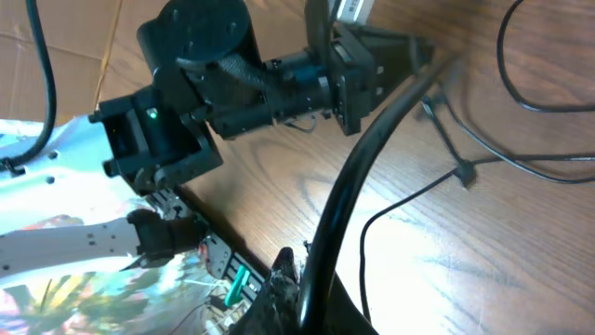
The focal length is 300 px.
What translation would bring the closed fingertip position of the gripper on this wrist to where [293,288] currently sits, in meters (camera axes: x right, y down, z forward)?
(0.000, -0.007, -0.027)

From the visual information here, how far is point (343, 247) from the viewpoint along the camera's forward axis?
0.42 meters

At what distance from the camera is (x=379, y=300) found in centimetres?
39.4

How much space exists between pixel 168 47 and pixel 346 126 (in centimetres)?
14.8

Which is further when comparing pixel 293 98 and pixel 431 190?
pixel 431 190

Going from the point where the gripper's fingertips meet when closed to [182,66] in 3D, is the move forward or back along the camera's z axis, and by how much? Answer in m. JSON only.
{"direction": "forward", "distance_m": 0.082}

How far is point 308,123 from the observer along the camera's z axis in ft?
1.49

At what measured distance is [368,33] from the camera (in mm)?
254

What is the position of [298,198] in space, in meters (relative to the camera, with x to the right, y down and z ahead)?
(0.006, 0.050, 0.466)

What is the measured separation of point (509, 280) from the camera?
31.5 centimetres

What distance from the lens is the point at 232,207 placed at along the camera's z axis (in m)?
0.55

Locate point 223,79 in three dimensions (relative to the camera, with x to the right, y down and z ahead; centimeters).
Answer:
(-4.5, -5.4, 18.9)

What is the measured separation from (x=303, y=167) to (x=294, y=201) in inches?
2.16

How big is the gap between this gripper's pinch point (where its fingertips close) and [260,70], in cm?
15.1

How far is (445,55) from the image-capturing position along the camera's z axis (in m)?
0.35

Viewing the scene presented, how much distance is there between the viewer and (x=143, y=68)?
28.23 inches

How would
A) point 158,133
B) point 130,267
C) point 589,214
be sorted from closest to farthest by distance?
1. point 158,133
2. point 589,214
3. point 130,267

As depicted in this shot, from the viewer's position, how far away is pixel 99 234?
1.292 feet

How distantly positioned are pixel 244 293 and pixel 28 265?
28.5cm

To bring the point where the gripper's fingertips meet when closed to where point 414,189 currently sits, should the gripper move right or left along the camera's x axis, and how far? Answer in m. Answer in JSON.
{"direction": "right", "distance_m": 0.147}

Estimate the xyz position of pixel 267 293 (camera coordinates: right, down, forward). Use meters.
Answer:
(-0.006, 0.028, 0.065)

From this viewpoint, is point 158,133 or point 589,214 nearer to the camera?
point 158,133

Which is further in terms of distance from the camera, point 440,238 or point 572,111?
point 440,238

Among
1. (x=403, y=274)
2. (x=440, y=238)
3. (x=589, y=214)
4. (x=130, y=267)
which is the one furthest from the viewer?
(x=130, y=267)

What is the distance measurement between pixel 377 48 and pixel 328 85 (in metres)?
0.05

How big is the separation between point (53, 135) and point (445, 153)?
14.78 inches
